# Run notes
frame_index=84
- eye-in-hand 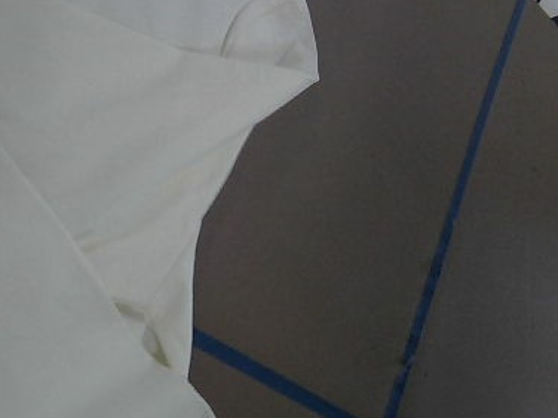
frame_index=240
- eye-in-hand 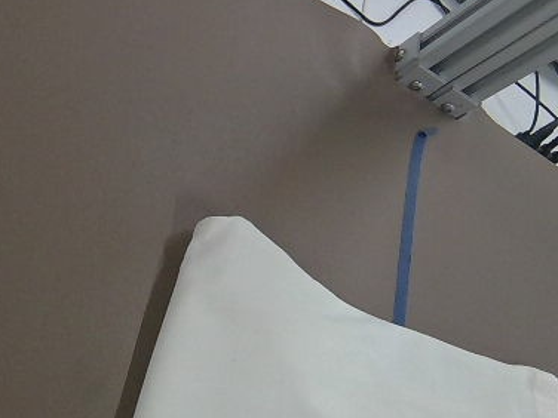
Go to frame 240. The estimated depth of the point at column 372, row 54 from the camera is 51.5cm.
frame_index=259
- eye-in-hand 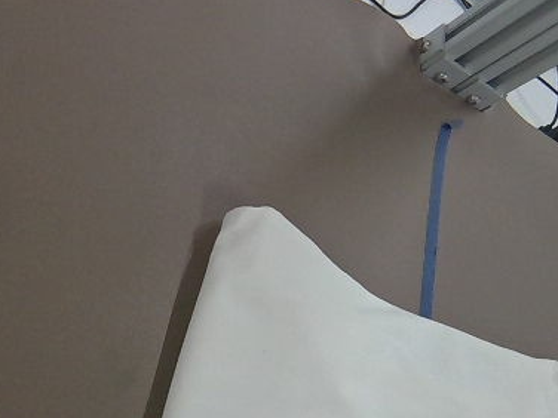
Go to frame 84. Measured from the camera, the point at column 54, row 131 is 34.0cm away.
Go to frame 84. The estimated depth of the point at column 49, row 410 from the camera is 32.2cm.
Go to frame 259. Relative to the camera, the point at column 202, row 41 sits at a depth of 40.5cm.
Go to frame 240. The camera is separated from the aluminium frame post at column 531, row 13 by 45.0cm.
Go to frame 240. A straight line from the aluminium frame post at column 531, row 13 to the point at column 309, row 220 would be 19.0cm long.
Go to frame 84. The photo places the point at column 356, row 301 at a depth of 46.0cm.
